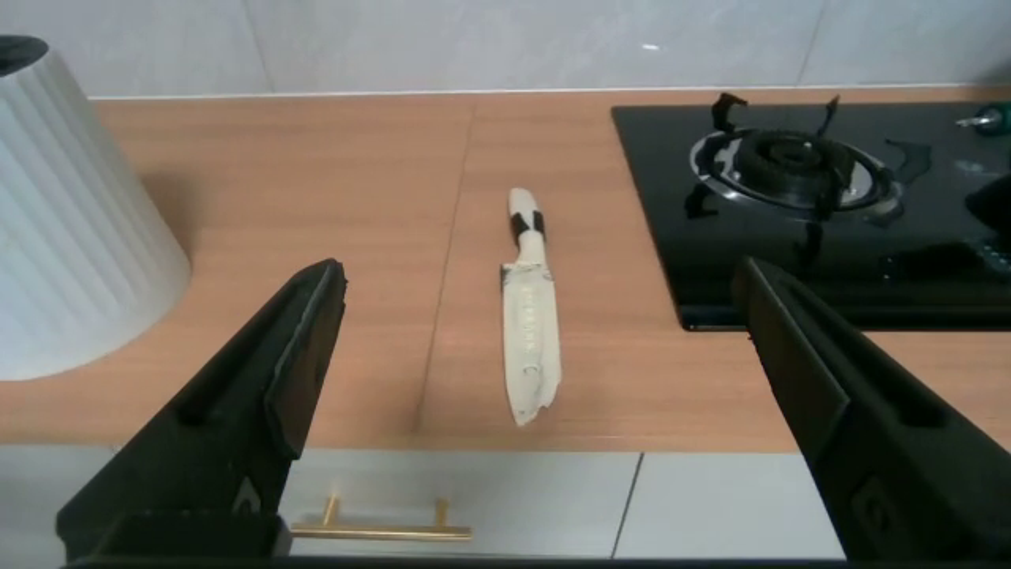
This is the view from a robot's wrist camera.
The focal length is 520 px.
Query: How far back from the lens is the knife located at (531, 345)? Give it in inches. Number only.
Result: 14.8
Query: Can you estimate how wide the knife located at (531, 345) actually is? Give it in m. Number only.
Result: 0.039
